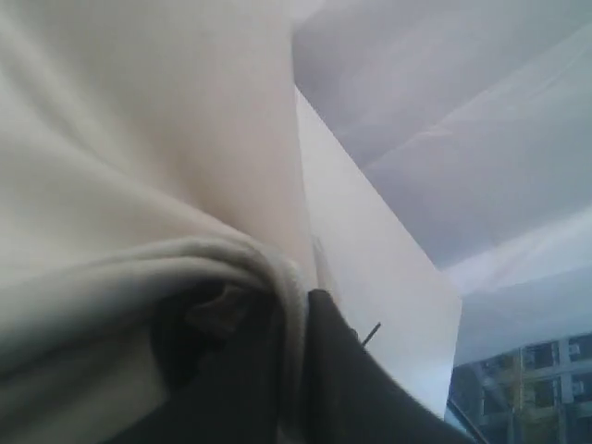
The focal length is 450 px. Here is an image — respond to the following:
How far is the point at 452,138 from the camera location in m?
0.664

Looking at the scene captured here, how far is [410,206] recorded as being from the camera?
0.742m

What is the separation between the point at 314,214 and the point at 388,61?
0.257 m

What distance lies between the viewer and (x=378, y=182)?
0.744 m

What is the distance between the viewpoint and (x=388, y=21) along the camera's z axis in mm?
625

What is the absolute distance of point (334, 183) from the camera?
0.623 meters

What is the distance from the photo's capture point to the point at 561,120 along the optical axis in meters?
0.595

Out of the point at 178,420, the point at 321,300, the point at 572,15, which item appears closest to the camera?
the point at 178,420

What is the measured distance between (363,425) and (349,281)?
0.485m

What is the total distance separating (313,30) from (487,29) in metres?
0.238

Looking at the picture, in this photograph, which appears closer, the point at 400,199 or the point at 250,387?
the point at 250,387

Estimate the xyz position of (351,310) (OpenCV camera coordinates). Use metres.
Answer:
(0.065, 0.123, 0.519)

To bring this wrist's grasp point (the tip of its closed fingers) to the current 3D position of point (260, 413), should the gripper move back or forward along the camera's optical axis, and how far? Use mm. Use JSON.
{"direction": "back", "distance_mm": 54}

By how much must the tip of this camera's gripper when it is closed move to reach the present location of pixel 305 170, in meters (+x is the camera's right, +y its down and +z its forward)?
(0.015, -0.073, 0.471)

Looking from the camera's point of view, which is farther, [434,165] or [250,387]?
[434,165]

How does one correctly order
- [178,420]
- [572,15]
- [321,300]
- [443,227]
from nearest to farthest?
1. [178,420]
2. [321,300]
3. [572,15]
4. [443,227]

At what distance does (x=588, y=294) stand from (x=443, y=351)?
0.244 meters

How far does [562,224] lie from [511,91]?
0.210 m

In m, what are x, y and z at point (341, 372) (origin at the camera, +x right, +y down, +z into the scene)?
(0.008, 0.029, 0.079)

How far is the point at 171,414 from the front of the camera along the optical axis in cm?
6.4

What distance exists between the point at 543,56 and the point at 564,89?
5.0 centimetres

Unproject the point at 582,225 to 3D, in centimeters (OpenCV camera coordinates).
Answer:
(40.1, 3.2, 64.3)

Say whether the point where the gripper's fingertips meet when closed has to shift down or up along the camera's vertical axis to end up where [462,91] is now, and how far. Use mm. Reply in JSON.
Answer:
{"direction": "up", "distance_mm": 183}

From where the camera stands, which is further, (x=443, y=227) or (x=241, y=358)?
(x=443, y=227)

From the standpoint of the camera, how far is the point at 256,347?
0.086m

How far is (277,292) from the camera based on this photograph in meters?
0.109

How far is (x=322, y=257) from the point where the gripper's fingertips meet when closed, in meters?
0.405
